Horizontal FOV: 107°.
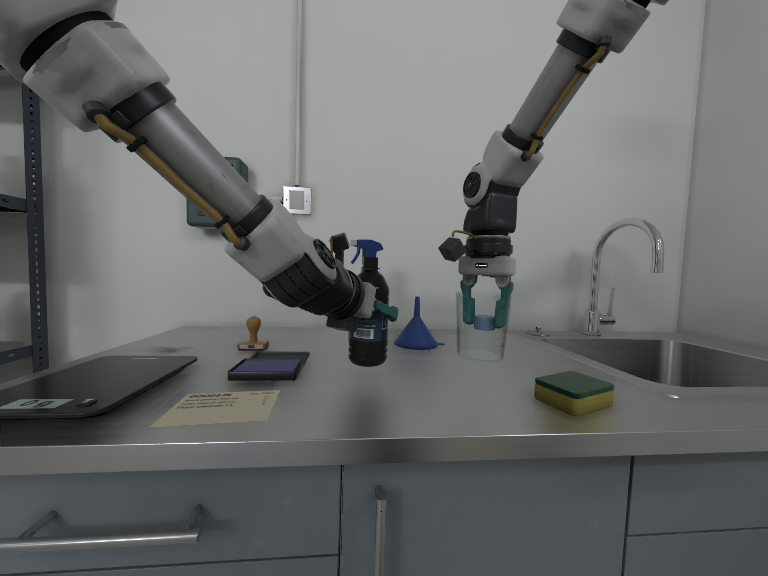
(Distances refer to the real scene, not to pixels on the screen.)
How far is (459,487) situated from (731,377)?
35.63 inches

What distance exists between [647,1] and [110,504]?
761 mm

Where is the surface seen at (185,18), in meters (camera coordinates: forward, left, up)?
(0.836, 0.582, 0.790)

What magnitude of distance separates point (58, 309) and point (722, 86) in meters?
2.196

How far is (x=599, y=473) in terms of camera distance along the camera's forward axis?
1.288 ft

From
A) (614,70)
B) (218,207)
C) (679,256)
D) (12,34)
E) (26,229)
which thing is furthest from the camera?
(679,256)

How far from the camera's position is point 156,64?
20.2 cm

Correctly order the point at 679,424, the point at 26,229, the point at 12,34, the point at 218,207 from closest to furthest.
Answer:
the point at 12,34 → the point at 218,207 → the point at 679,424 → the point at 26,229

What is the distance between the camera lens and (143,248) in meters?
0.862

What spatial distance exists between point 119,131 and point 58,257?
1.031 m

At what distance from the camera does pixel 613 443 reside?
13.66 inches

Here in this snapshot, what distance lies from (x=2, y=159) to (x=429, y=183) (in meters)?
1.243

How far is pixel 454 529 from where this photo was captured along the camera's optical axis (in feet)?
1.239

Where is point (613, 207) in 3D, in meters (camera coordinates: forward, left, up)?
(0.993, -0.799, 0.280)

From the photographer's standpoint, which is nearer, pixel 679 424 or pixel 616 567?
pixel 679 424

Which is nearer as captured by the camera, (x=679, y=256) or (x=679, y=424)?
(x=679, y=424)

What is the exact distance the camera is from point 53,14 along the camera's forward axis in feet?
0.493

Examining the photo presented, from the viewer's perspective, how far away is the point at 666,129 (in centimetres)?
99.4

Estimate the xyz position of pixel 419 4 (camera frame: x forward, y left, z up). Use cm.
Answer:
(89.4, -11.1, 88.9)

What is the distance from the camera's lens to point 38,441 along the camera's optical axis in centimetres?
29.5

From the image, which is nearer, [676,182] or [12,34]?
[12,34]

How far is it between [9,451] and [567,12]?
708mm

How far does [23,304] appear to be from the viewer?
0.841 m
